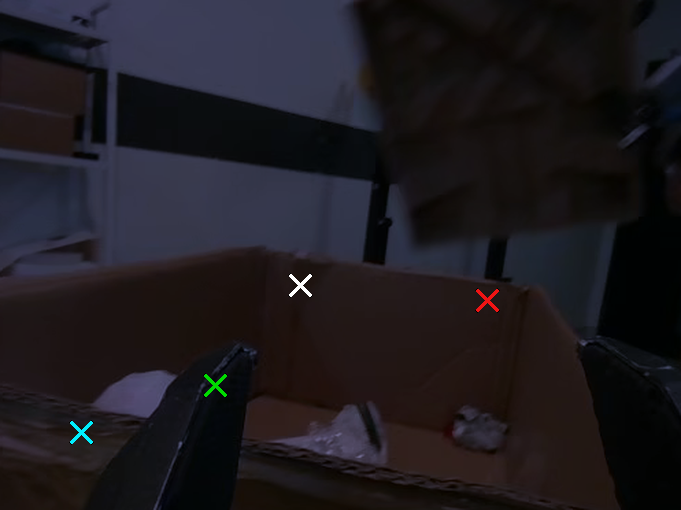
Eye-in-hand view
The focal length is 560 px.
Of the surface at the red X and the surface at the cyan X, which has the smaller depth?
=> The surface at the cyan X
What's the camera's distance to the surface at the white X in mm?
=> ~570 mm
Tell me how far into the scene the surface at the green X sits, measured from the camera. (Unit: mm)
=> ~87 mm
